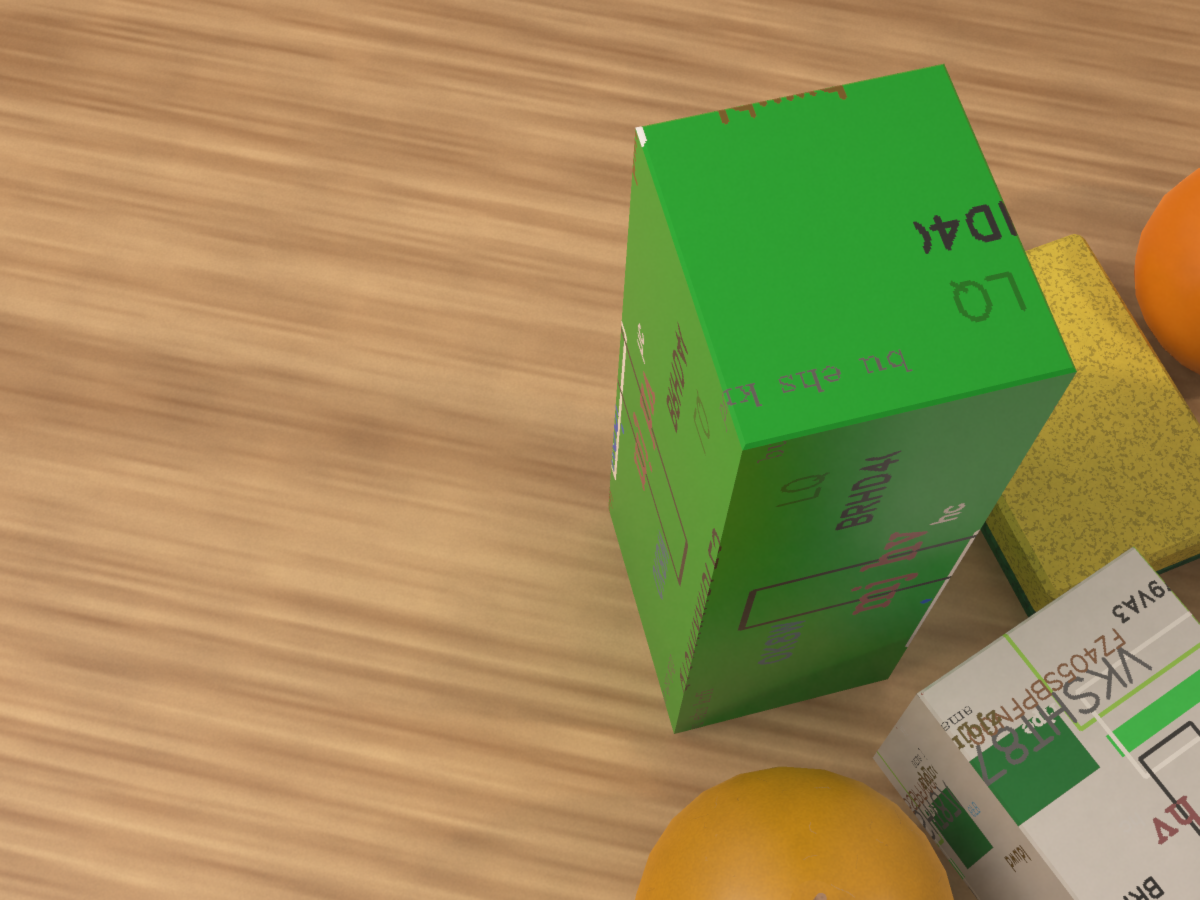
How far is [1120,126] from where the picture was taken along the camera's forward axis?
1.926 ft

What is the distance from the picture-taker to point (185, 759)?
485 mm

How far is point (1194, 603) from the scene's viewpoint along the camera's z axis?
0.51m

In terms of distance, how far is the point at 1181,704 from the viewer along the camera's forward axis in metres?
0.43

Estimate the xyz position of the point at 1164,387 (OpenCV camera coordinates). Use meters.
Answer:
(0.175, -0.019, 0.516)

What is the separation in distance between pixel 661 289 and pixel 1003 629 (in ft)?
0.69

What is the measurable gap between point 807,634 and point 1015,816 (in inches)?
2.69

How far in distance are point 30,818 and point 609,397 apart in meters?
0.21

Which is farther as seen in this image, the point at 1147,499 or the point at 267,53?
the point at 267,53

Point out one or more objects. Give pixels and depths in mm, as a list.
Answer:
- box (815,385): 314 mm

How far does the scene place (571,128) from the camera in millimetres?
581

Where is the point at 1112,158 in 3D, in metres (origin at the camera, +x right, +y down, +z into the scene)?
(0.179, -0.102, 0.581)

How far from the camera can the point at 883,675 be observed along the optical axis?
1.621ft

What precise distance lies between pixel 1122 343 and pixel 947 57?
0.14 metres

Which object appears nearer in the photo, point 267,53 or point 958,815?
point 958,815

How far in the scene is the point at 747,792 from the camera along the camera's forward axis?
16.57 inches

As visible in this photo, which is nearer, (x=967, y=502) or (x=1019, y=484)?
(x=967, y=502)

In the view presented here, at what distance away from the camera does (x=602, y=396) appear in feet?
1.76
